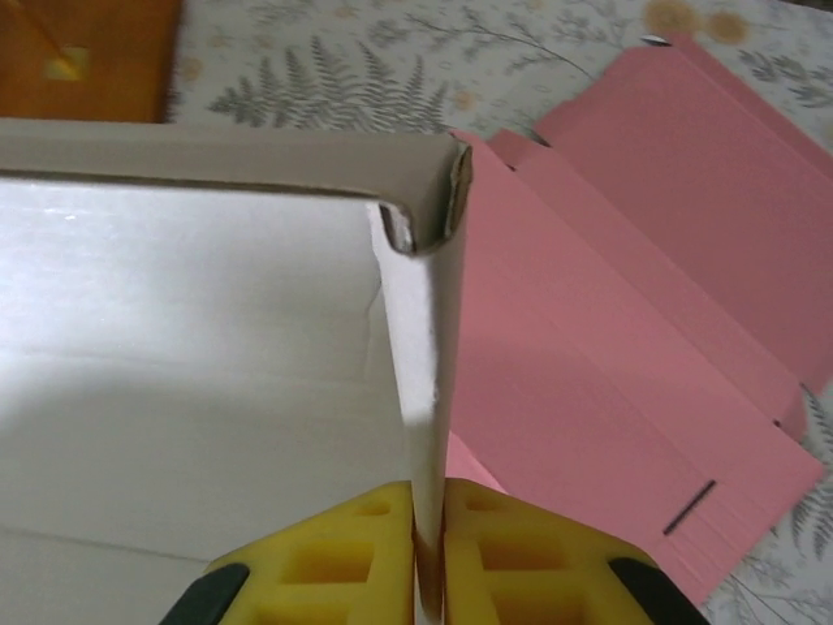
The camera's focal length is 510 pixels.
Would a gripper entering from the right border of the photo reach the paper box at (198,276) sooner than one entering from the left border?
No

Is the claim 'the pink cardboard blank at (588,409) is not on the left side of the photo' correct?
Yes

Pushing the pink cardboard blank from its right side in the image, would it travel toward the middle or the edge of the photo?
The middle

